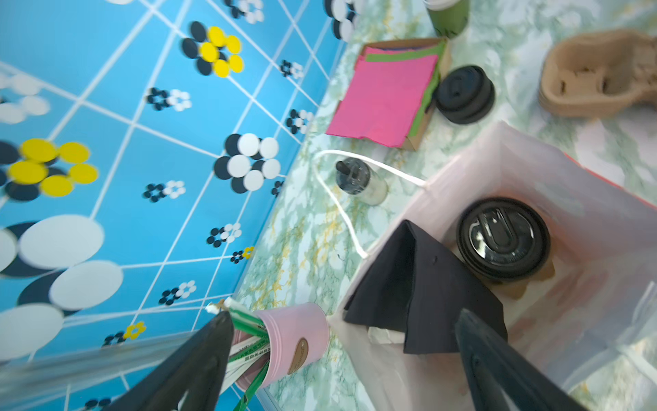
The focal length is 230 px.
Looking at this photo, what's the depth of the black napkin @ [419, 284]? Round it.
It's roughly 18 cm from the lens.

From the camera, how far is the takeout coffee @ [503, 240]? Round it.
About 25 cm.

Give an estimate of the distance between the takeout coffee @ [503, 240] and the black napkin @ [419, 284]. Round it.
Straight line: 13 cm.

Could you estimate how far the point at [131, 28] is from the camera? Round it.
It's about 38 cm away.

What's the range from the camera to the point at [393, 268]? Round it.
Roughly 22 cm.

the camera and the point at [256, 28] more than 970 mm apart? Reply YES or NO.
NO

